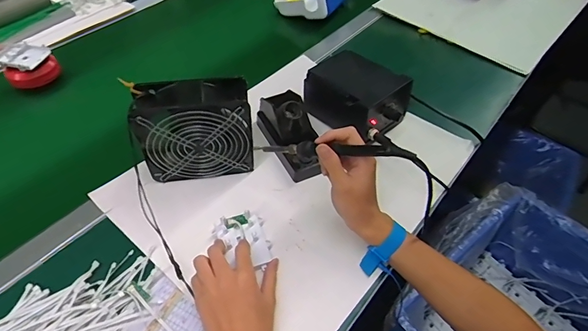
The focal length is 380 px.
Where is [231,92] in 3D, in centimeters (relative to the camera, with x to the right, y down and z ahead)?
(-8.4, -9.8, 51.2)

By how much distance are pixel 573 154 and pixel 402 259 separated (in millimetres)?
930

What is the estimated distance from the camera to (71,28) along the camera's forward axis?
0.849 metres

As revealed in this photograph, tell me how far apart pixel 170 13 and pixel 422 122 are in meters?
0.690

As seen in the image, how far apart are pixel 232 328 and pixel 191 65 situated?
0.790 m

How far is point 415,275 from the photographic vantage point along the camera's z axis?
1.516 feet

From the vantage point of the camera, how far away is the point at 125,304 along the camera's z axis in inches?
17.40

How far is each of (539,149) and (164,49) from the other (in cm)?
109.7

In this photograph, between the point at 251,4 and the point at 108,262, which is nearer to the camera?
the point at 108,262

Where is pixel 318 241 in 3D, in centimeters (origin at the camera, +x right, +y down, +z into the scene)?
(3.3, 10.1, 51.1)

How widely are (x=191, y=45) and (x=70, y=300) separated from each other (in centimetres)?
73.1

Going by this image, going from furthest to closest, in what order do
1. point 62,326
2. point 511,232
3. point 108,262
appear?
1. point 511,232
2. point 108,262
3. point 62,326

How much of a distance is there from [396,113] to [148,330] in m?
0.460

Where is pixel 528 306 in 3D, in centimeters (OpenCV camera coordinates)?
(49.0, 29.4, 79.7)

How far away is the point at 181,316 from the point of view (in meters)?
0.449

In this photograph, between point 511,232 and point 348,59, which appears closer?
point 348,59

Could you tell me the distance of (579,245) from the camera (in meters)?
0.677

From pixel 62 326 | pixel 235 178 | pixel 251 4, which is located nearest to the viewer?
pixel 62 326

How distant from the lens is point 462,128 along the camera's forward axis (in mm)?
620

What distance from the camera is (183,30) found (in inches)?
38.76

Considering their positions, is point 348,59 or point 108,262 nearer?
point 108,262

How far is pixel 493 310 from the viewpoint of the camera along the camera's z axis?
43.2 cm

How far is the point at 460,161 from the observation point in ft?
2.047
